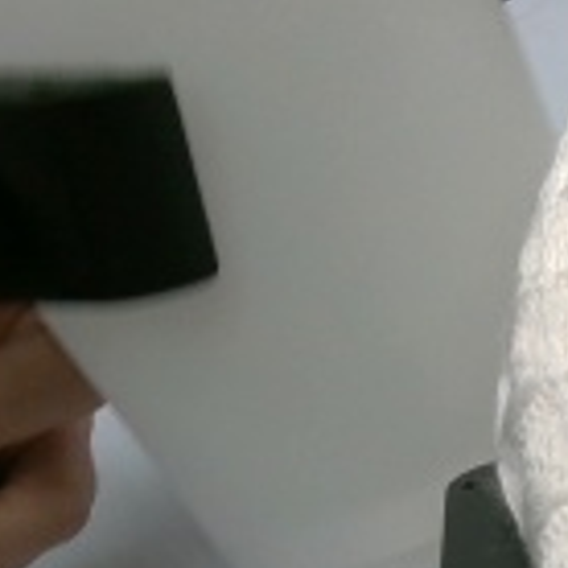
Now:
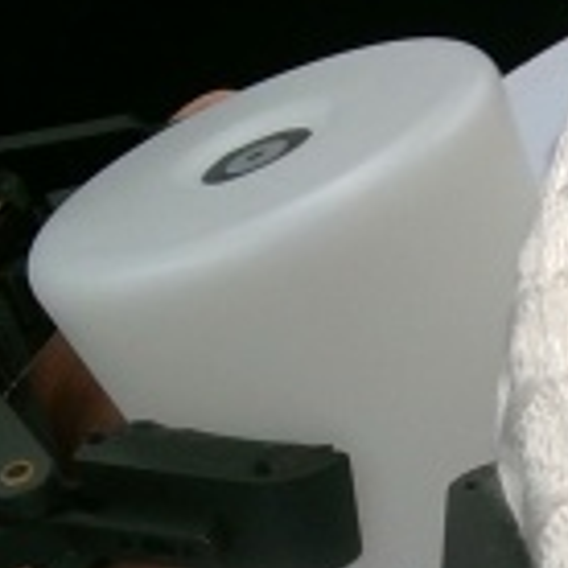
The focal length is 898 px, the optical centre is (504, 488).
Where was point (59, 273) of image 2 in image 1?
moved
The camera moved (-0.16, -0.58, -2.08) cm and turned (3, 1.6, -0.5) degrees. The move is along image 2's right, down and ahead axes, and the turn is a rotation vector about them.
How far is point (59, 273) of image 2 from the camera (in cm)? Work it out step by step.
Match in image 1: it moved, so can't triangulate
Depth ≈ 14.5 cm
